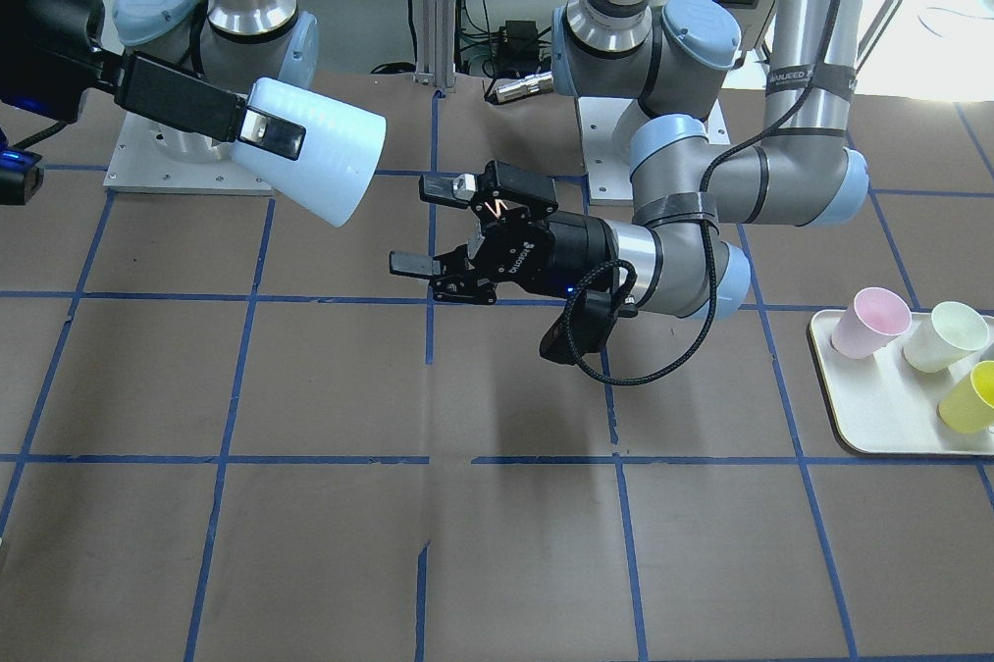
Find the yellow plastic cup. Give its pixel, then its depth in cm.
(982, 401), 85.0 cm
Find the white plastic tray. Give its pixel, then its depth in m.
(881, 405), 0.918 m
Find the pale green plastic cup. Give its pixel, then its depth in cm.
(952, 331), 93.2 cm
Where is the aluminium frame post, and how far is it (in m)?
(436, 20), 1.089 m
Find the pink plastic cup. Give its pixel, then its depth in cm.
(875, 316), 93.9 cm
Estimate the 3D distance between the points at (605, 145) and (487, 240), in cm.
64.5
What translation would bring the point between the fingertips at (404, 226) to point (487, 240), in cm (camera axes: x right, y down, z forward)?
6.6, 1.0, 0.9
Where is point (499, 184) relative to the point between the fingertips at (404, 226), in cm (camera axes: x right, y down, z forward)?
7.5, -2.1, -4.6
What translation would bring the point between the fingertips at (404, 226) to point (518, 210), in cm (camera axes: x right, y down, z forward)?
9.2, -1.4, 0.5
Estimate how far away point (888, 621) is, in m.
0.78
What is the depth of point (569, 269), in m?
0.57
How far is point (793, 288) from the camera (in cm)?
101.0
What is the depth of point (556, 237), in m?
0.56
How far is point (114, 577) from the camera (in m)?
0.77
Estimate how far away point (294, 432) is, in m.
0.86
